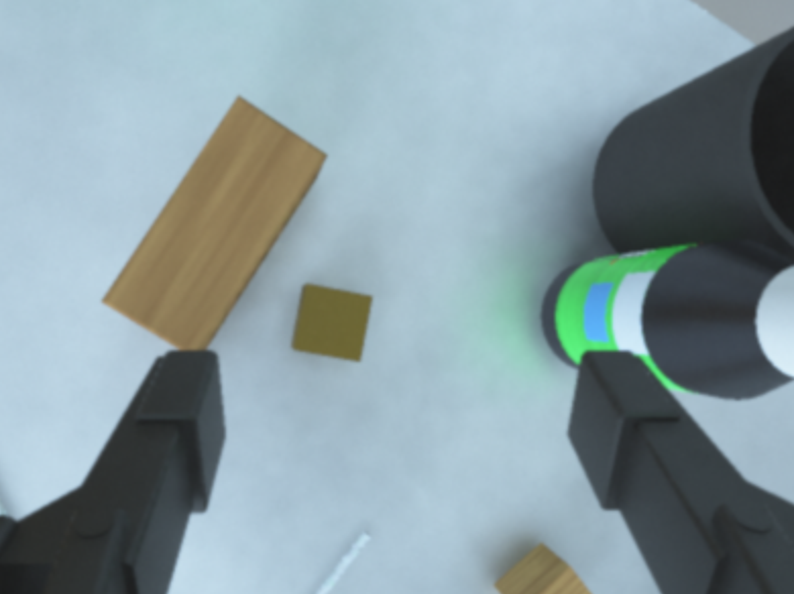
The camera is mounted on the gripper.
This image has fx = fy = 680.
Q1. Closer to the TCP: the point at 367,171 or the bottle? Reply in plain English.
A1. Between the point at 367,171 and the bottle, the closer to the fingers is the bottle.

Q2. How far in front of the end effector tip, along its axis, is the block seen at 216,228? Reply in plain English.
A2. The forward offset of the block seen at 216,228 from the gripper's fingertips along the gripper's pointing direction is 10.2 centimetres.

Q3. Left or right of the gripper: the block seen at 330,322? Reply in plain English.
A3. The block seen at 330,322 is positioned to the gripper's left.

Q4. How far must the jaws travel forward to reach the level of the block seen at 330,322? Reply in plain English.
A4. The approach depth from the fingertips to the block seen at 330,322 is about 11.2 centimetres.

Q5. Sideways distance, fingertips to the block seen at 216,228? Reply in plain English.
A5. The sideways correction needed to align the end effector with the block seen at 216,228 is 5.2 centimetres to the left.

